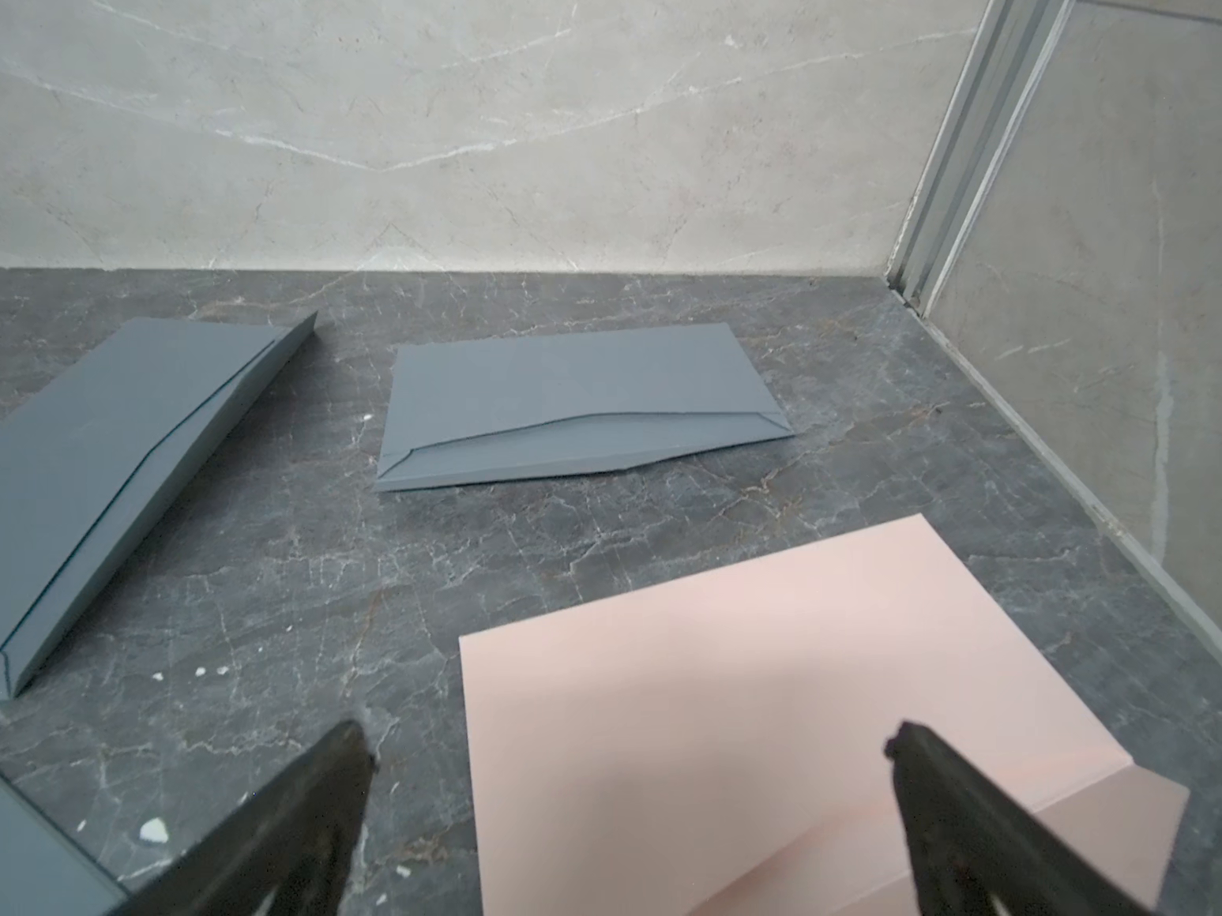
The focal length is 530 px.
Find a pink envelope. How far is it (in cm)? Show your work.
Position in the image: (772, 665)
Endpoints: (468, 733), (1088, 708)
Span in the image = √((1088 - 468)² + (733 - 708)²) = 621 px
True span ≈ 22.6 cm
Distance from the camera = focal length · true span / span in the image = 530 · 22.6 / 621 = 19.3 cm
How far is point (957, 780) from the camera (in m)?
0.08
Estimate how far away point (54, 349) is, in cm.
30.6
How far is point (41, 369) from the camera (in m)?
0.29
